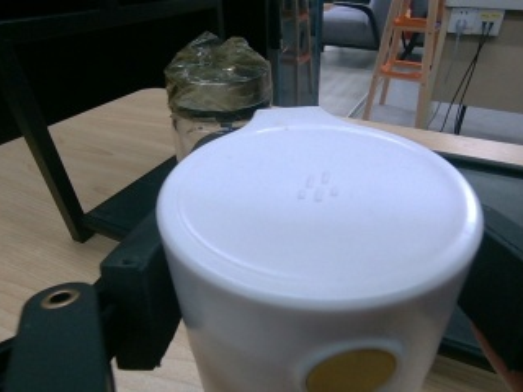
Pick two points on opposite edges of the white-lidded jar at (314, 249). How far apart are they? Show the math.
Actual size ~ 4.3 cm
Edges: (165, 249), (476, 249)
Size in pixels = 476 - 165 = 311 px
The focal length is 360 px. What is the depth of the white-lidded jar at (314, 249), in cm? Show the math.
Distance = focal length * actual size / size in pixels = 360 * 4.3 / 311 = 5.0 cm
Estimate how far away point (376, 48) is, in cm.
288.6
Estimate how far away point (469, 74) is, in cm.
134.3
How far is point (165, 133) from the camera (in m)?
0.400
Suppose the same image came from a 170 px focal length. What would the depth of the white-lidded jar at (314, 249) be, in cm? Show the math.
Distance = focal length * actual size / size in pixels = 170 * 4.3 / 311 = 2.4 cm
